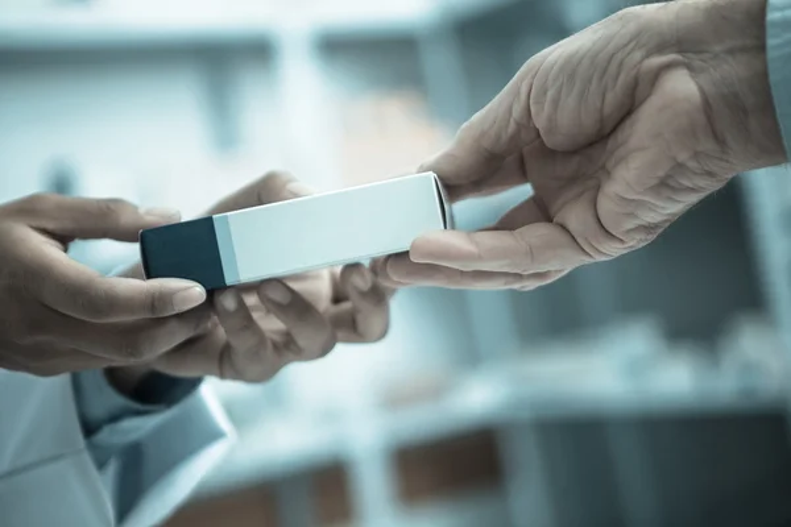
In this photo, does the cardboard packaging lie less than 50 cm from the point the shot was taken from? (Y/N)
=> N
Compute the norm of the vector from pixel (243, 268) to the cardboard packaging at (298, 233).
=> I get 2.9 cm.
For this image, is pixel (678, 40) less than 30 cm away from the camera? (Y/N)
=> N
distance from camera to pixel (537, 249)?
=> Estimated at 63.6 cm.
